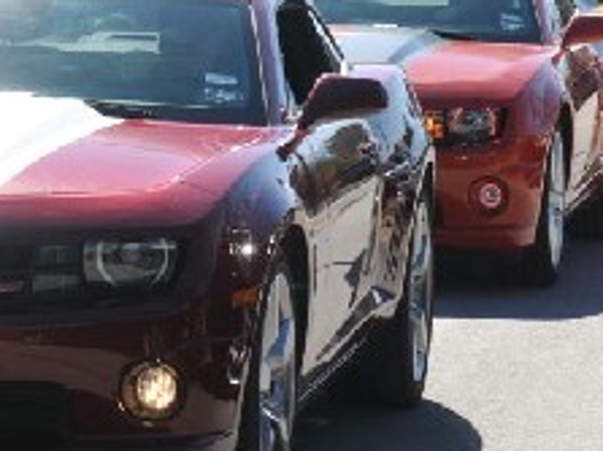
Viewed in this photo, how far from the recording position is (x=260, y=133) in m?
8.61

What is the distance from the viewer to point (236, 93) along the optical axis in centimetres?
895

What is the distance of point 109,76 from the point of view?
901cm

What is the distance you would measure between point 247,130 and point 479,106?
17.0 ft

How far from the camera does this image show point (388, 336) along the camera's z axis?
10.2 metres

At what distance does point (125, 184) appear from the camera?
779 centimetres

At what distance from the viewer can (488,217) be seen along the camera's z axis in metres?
13.6

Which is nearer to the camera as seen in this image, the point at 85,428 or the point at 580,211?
the point at 85,428

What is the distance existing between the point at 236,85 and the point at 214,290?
56.6 inches

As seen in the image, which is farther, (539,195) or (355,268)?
(539,195)

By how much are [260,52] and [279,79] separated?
98mm

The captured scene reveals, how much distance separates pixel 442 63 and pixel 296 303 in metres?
5.90

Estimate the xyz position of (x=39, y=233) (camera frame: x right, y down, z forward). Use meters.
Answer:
(-0.61, 0.02, 7.55)

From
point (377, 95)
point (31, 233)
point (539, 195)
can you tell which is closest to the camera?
point (31, 233)

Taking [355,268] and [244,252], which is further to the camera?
[355,268]

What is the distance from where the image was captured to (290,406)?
8353 millimetres

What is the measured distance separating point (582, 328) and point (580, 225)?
365 centimetres

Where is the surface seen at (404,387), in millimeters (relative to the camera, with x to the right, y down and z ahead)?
(325, 513, 10282)

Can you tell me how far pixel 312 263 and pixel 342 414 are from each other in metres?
1.86

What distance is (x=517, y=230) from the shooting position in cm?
1366

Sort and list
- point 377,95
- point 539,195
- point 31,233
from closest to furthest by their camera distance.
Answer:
point 31,233
point 377,95
point 539,195

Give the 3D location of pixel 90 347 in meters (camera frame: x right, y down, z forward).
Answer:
(-0.49, 0.28, 7.54)

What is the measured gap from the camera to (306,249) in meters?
8.49
